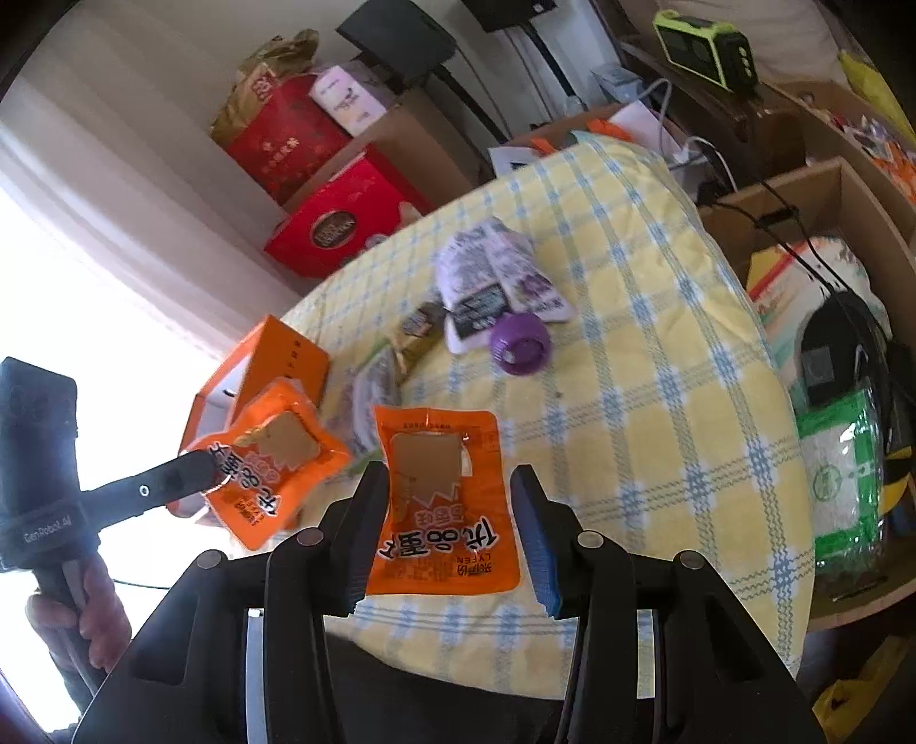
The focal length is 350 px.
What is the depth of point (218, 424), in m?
0.411
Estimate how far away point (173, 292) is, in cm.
43.9
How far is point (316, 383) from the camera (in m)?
0.302
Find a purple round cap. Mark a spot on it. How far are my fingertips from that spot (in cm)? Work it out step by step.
Where the fingertips would meet: pixel (452, 476), depth: about 12.9 cm
Purple round cap: pixel (520, 339), depth: about 16.2 cm
Forward = object depth - fingertip depth = 16.2 - 12.9 = 3.3 cm
Right of the fingertips: about 3.2 cm
Down from the fingertips: about -5.5 cm
Distance = sqrt(forward^2 + right^2 + down^2) = sqrt(3.3^2 + 3.2^2 + (-5.5)^2) = 7.2 cm
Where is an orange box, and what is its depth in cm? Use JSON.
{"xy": [272, 352], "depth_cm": 26.9}
